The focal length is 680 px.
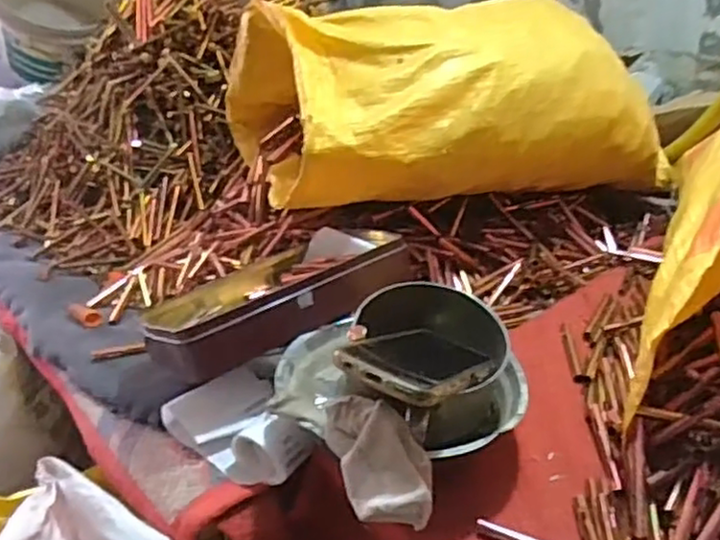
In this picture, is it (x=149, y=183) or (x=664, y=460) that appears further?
(x=149, y=183)

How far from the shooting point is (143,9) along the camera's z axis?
1.042 metres

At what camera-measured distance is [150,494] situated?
23.15 inches

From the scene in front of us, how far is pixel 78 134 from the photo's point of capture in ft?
3.551

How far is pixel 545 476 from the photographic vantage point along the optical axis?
544 mm

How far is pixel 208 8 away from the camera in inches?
39.35

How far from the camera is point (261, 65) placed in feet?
2.990

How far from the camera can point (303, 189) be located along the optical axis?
2.382 feet

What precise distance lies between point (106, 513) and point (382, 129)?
0.444 metres

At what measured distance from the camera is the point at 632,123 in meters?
0.842

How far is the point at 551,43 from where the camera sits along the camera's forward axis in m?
0.807

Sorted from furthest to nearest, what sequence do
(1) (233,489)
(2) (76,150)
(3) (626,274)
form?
(2) (76,150) → (3) (626,274) → (1) (233,489)

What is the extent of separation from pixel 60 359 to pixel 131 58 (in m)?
0.486

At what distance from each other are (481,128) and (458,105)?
0.124 ft

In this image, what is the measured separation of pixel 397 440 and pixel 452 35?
50.9 cm

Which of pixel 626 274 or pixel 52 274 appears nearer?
pixel 626 274

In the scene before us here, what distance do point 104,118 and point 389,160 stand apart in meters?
0.556

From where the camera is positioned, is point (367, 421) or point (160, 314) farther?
point (160, 314)

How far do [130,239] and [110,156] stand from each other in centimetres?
16.8

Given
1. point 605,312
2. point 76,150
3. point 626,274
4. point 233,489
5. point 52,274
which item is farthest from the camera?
point 76,150

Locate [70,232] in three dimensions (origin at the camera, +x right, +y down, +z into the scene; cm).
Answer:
(-42.8, -5.5, 101.3)

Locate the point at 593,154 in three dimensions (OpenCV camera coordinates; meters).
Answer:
(0.302, -0.149, 0.868)

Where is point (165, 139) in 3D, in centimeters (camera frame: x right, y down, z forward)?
(-29.3, -19.6, 102.7)
